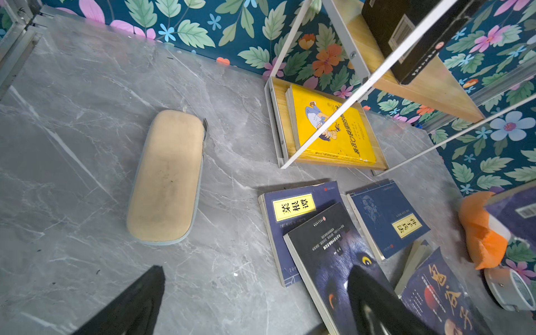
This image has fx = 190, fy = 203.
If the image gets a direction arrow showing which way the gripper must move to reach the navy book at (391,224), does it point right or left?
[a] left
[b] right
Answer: [b]
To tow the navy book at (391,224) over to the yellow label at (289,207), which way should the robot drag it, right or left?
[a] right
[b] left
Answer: [b]
